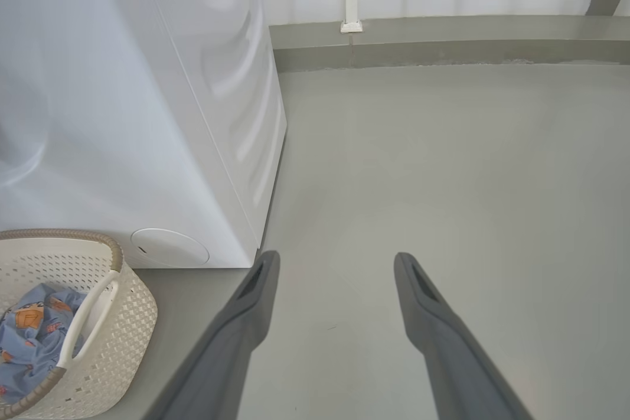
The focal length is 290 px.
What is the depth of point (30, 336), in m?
0.324
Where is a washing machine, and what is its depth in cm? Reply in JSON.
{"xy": [98, 148], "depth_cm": 25.4}
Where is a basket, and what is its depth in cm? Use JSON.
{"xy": [127, 308], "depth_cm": 32.4}
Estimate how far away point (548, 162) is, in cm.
51.3
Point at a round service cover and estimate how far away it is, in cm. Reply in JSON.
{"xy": [169, 247], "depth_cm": 37.1}
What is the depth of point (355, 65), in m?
0.775
